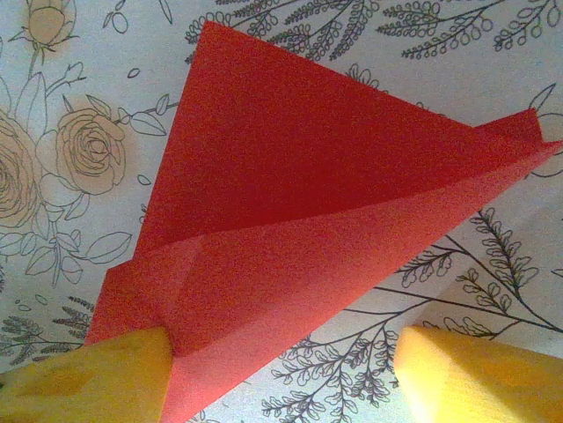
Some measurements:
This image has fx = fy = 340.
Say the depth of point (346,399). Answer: 3.9 inches
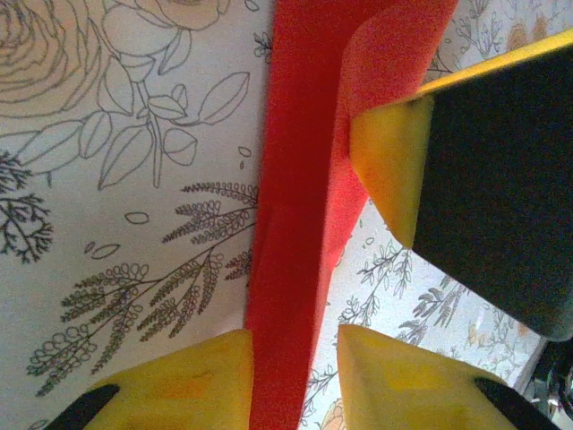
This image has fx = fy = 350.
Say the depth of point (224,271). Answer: 4.0 inches
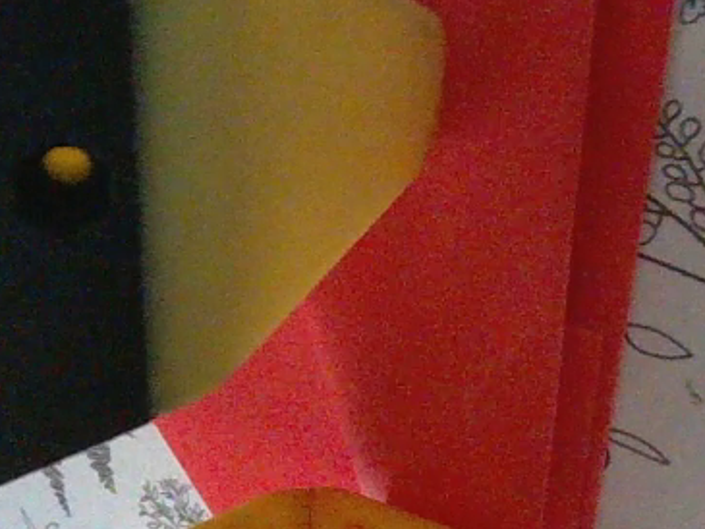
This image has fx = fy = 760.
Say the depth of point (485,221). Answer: 3.1 inches
